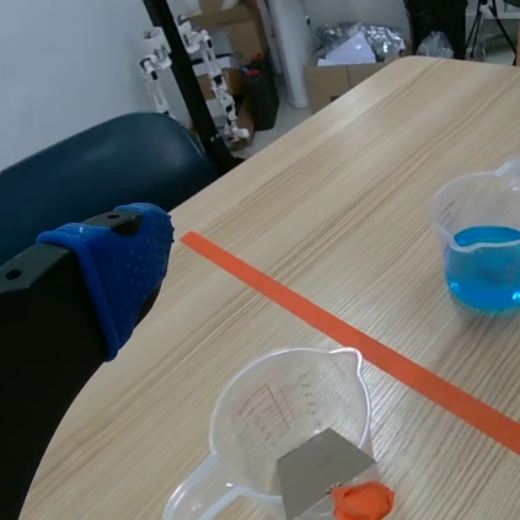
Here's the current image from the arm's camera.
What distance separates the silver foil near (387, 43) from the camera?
2296 mm.
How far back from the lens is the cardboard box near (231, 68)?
2307 mm.
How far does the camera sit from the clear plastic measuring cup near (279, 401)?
324 mm.
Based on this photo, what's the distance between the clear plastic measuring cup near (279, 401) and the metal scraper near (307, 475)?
76 mm.
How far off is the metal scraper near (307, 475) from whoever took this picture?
252 mm.
